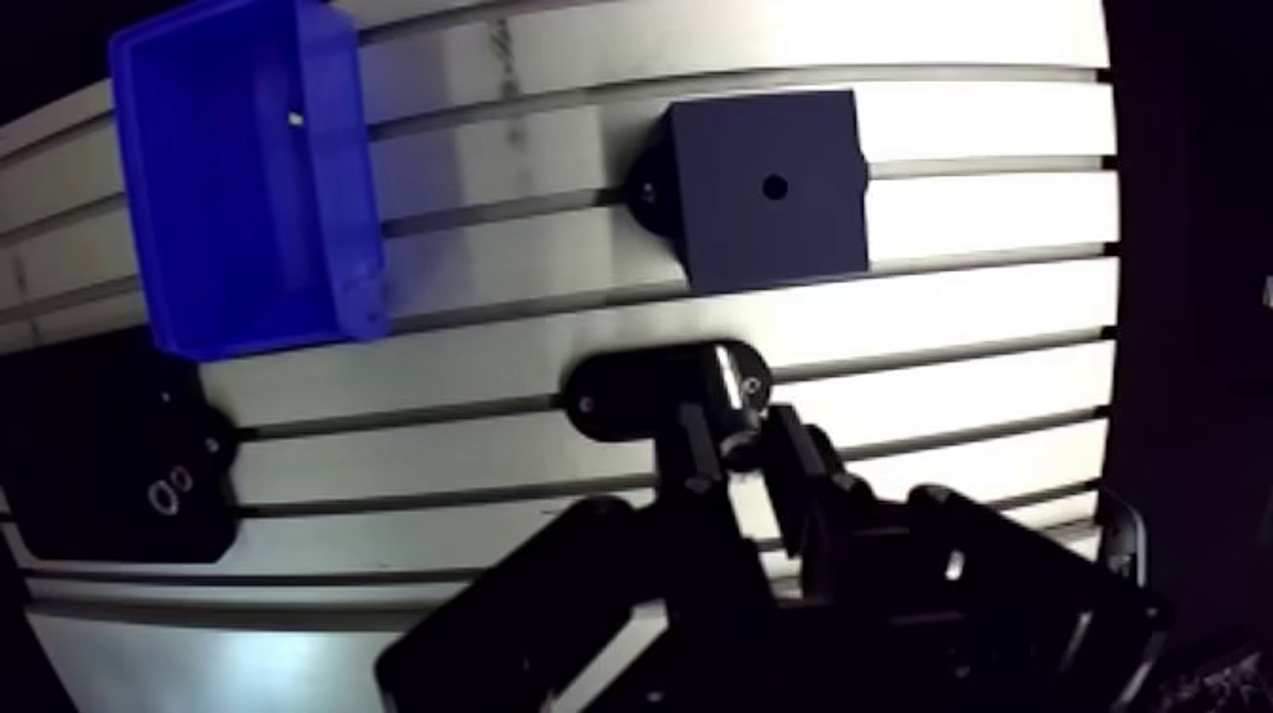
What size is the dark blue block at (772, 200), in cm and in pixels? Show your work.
Actual size ≈ 7.5 cm
Edge pixels: (763, 96), (780, 285)
Apparent size = sqrt((780 - 763)^2 + (285 - 96)^2) = 190 px
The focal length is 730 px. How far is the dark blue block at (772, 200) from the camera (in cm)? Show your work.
Distance from the camera = focal length * actual size / apparent size = 730 * 7.5 / 190 = 28.8 cm
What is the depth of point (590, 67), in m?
0.326
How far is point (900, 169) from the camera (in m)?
0.341
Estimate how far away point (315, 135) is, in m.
0.269
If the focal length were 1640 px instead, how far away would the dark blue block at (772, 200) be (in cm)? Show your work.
Distance from the camera = focal length * actual size / apparent size = 1640 * 7.5 / 190 = 64.7 cm
